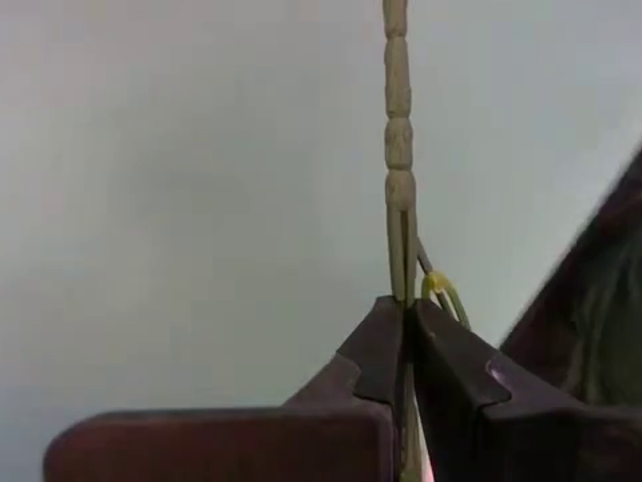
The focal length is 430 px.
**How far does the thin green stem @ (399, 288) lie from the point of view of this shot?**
Maybe 104 mm.

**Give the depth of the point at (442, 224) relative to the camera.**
That's 262 mm.

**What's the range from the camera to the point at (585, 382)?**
That's 612 mm.

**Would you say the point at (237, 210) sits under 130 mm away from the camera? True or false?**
False

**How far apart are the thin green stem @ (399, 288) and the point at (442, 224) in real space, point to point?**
~168 mm

